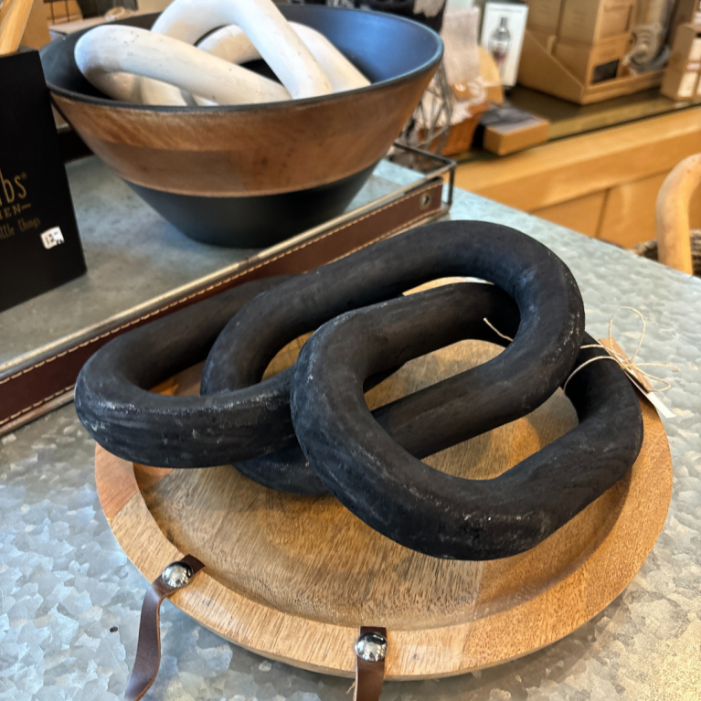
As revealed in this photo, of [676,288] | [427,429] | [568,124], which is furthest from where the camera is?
[568,124]

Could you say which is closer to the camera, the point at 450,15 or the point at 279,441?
the point at 279,441

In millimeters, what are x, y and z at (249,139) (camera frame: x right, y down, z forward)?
(-78, -163, 466)

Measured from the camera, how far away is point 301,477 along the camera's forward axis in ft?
1.17

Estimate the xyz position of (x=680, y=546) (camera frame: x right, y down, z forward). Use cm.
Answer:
(21, 13, 39)

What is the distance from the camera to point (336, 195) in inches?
23.0

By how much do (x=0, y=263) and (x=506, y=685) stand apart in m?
0.50

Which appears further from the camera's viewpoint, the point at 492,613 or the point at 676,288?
the point at 676,288

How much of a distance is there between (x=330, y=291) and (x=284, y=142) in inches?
5.6

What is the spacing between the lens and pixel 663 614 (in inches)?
13.6

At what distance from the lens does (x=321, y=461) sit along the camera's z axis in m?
0.30

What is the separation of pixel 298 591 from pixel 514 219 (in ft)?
1.86

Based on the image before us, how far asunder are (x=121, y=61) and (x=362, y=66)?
0.87ft

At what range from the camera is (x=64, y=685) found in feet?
1.05

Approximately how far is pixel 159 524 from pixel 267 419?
100 millimetres

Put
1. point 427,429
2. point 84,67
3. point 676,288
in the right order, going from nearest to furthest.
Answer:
point 427,429, point 84,67, point 676,288

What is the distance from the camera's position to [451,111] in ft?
3.60

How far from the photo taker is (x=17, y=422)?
48cm

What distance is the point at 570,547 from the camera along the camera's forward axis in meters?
0.34

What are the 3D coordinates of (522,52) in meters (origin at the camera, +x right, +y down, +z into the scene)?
(0.43, -0.75, 1.52)

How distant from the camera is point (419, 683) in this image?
323 mm

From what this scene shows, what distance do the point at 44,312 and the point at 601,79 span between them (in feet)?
4.73

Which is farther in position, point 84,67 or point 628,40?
point 628,40
